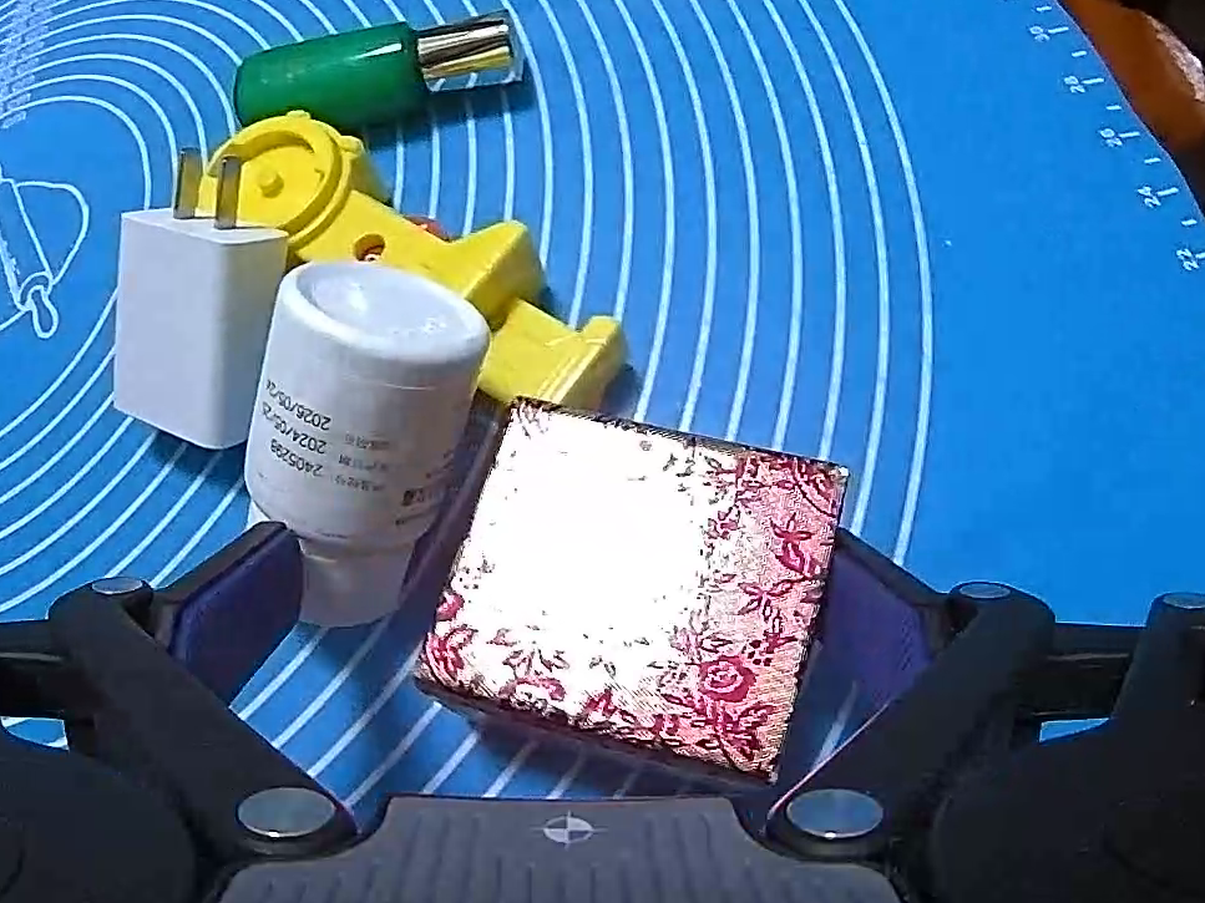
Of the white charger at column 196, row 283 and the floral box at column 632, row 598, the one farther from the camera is the white charger.
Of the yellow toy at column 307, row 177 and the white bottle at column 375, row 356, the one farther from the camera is the yellow toy.
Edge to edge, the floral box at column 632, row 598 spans 2 in.
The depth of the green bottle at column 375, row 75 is 9 in.
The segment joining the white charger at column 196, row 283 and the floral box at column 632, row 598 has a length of 4 in.
